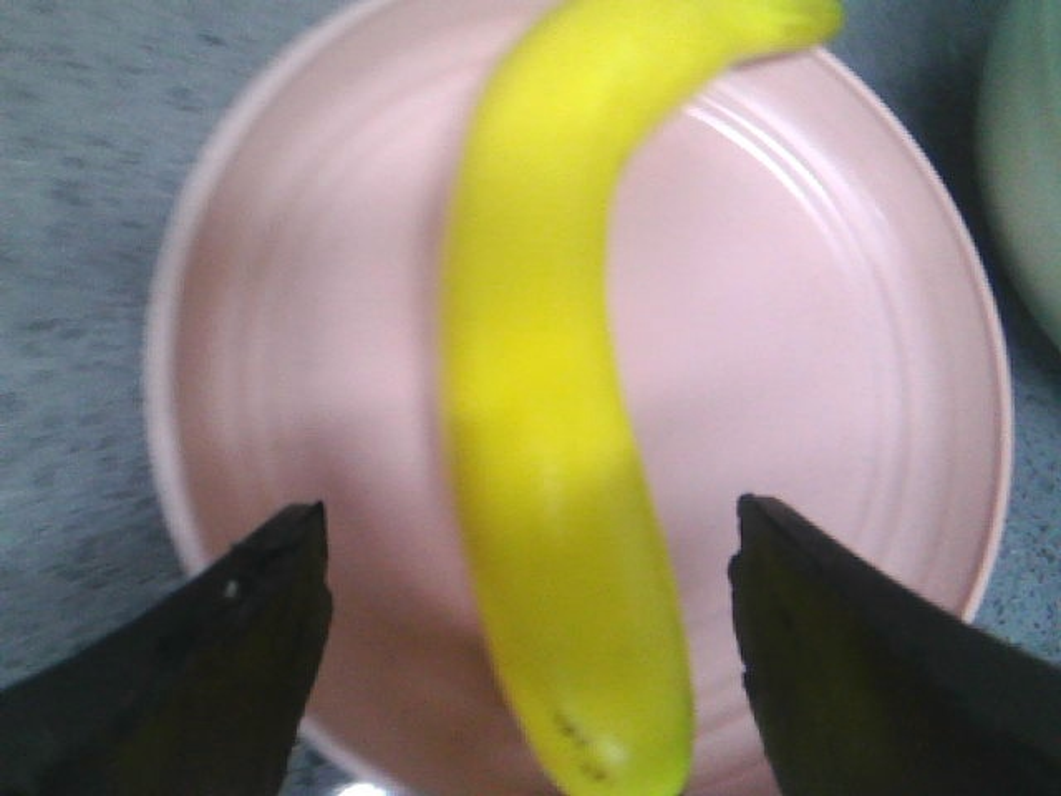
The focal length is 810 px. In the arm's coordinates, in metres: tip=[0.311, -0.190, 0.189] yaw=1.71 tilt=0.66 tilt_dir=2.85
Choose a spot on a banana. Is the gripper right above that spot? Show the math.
Banana: pixel (576, 596)
Going straight down, the gripper lands at: (468, 587)
Offset right in the image ~ 0.015 m
Offset up in the image ~ -0.001 m
Image right, in the arm's axes = (cos(yaw), sin(yaw)) = (cos(1.71), sin(1.71)) = (-0.139, 0.990)
Image up, in the arm's axes = (-sin(yaw), cos(yaw)) = (-0.990, -0.139)
Move = offset right * image right + offset up * image up = 0.015 * (-0.139, 0.990) + (-0.001) * (-0.990, -0.139) = (-0.001, 0.015) m
New position = tip + move = (0.311, -0.190) + (-0.001, 0.015) = (0.310, -0.175) m
Distance to move = sqrt((-0.001)**2 + 0.015**2) = 0.015 m
Lined up (within 0.02 m)? 0.015 < 0.02, so yes
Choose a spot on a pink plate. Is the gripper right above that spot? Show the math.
Pink plate: pixel (808, 335)
Going straight down, the gripper lands at: (468, 587)
Offset right in the image ~ 0.097 m
Offset up in the image ~ 0.064 m
Image right, in the arm's axes = (cos(yaw), sin(yaw)) = (cos(1.71), sin(1.71)) = (-0.139, 0.990)
Image up, in the arm's axes = (-sin(yaw), cos(yaw)) = (-0.990, -0.139)
Move = offset right * image right + offset up * image up = 0.097 * (-0.139, 0.990) + 0.064 * (-0.990, -0.139) = (-0.077, 0.087) m
New position = tip + move = (0.311, -0.190) + (-0.077, 0.087) = (0.234, -0.103) m
Distance to move = sqrt((-0.077)**2 + 0.087**2) = 0.116 m
Lined up (within 0.02 m)? 0.116 >= 0.02, so no
